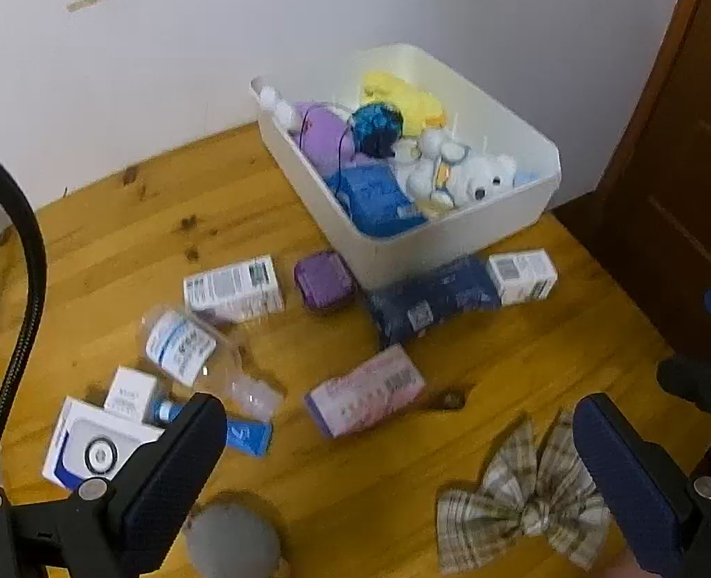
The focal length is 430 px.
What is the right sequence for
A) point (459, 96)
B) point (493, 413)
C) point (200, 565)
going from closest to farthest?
1. point (200, 565)
2. point (493, 413)
3. point (459, 96)

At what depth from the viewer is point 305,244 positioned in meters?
0.434

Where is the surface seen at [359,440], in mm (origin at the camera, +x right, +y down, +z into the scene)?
(2, 117, 316)

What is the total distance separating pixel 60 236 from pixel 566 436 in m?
0.547

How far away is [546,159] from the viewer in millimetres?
411

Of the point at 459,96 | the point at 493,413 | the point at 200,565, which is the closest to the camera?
the point at 200,565

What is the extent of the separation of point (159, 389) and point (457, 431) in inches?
9.38

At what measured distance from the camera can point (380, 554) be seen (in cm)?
26.4

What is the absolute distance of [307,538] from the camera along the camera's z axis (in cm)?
26.9

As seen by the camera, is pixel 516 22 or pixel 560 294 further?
pixel 516 22

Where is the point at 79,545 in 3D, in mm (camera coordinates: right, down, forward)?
(-48, 43, 51)

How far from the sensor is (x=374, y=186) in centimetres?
39.8

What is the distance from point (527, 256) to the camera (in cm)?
37.5

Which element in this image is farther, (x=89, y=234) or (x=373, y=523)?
(x=89, y=234)

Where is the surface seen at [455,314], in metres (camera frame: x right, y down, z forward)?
(0.090, 0.024, 0.375)

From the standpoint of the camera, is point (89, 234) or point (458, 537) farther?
point (89, 234)

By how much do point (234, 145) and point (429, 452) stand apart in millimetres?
439

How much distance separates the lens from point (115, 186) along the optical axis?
0.461 metres

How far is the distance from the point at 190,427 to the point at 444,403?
10.65 inches

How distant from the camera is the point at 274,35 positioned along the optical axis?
0.464 metres

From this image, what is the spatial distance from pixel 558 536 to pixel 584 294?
0.247 m

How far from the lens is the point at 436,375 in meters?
0.346

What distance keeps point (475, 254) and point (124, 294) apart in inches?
13.77
